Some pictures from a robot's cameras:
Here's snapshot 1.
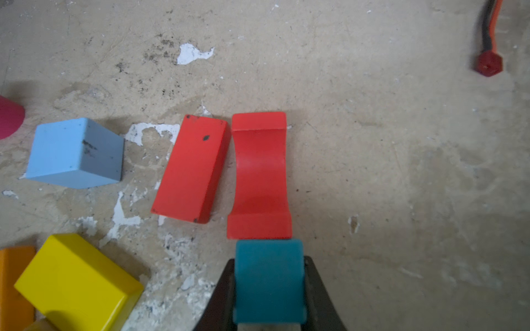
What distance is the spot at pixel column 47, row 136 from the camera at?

4.2 inches.

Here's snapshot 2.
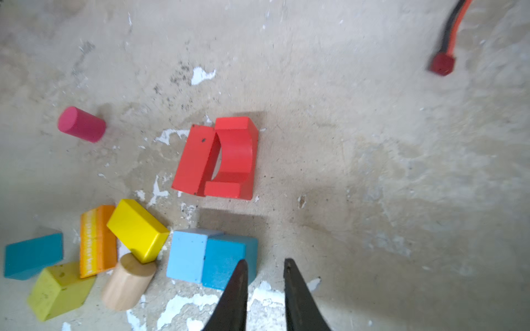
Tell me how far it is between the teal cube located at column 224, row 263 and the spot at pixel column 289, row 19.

8.8 inches.

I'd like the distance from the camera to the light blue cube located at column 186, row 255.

5.3 inches.

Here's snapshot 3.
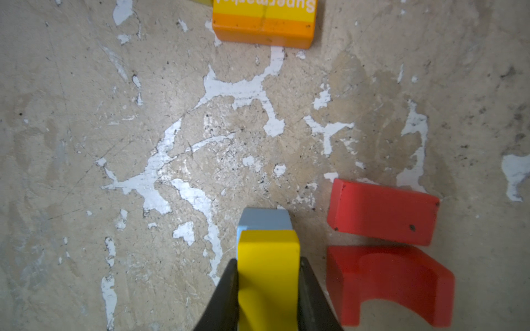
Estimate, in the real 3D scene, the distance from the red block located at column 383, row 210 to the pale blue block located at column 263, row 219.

2.8 inches.

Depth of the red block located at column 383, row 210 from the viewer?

4.4 inches.

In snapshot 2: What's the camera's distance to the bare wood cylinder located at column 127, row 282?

5.8 inches.

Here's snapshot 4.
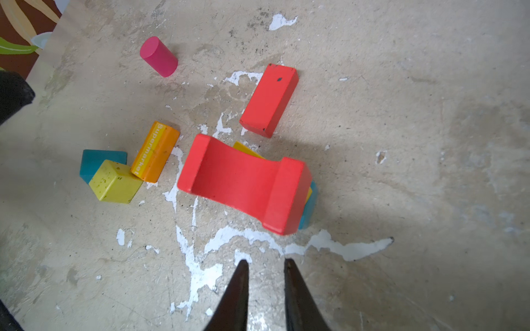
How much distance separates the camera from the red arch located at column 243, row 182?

3.8 inches.

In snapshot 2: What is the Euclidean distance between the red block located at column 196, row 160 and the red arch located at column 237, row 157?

1.5 inches.

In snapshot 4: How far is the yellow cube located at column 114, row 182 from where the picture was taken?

7.1 inches.

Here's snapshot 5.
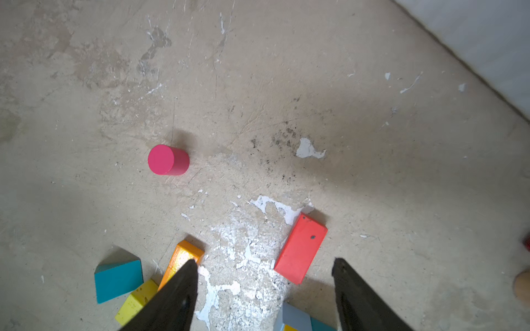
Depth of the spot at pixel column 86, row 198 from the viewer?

9.2 inches.

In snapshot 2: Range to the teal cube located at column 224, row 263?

4.9 inches.

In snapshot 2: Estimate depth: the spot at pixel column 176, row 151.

7.7 inches.

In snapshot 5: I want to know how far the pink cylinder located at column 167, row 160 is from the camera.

7.4 inches.

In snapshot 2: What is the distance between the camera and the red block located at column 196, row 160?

6.6 inches.

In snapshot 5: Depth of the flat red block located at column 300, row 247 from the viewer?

7.2 inches.

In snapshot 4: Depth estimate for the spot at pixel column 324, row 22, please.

7.2 inches.

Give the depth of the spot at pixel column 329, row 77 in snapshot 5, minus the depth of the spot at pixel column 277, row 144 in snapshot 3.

3.2 inches.

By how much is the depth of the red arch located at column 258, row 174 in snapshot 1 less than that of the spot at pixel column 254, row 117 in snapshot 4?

2.1 inches.

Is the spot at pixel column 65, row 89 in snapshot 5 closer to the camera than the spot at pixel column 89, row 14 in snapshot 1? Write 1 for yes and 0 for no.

0

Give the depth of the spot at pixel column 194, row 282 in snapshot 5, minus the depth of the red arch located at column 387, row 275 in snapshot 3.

-1.0 inches.

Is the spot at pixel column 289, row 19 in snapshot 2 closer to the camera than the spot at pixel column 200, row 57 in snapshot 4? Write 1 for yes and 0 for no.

1

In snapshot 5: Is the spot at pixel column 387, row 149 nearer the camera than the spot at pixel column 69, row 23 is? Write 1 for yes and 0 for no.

1

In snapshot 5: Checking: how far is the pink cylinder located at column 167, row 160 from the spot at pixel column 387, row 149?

8.9 inches.

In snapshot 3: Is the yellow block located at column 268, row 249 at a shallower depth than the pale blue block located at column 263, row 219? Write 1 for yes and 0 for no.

1

